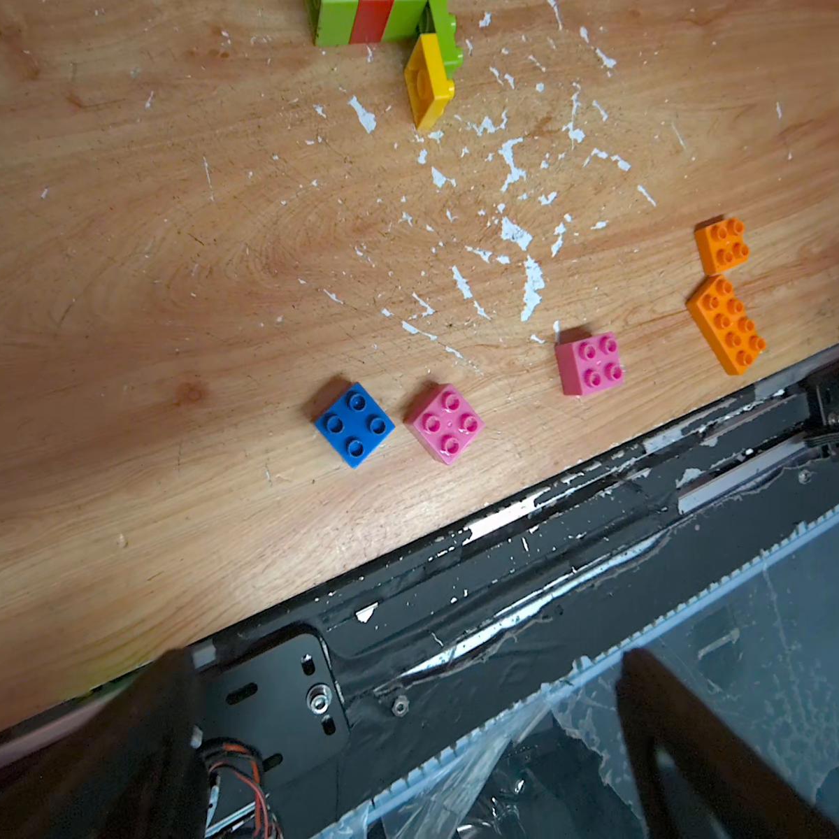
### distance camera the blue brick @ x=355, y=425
25.3 cm

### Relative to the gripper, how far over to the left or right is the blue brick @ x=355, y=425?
left: 2.5 cm

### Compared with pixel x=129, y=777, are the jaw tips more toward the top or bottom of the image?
top

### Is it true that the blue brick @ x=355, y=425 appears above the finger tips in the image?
yes

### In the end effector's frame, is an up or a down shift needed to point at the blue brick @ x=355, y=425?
down

